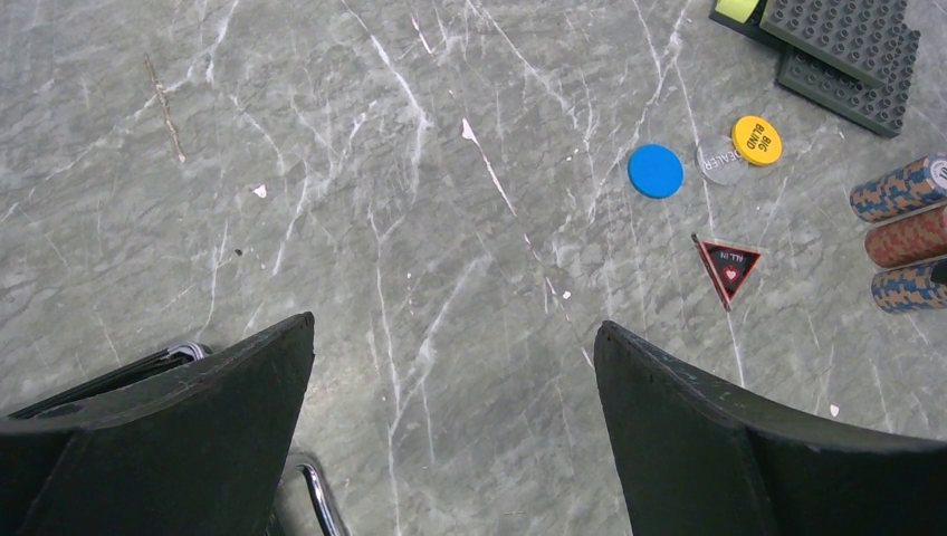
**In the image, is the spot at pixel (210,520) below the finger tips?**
Yes.

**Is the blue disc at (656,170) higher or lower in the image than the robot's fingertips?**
The blue disc at (656,170) is higher in the image.

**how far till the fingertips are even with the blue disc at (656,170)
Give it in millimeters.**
Approximately 260 mm.

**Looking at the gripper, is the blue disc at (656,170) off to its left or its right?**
Pretty sure it's right.

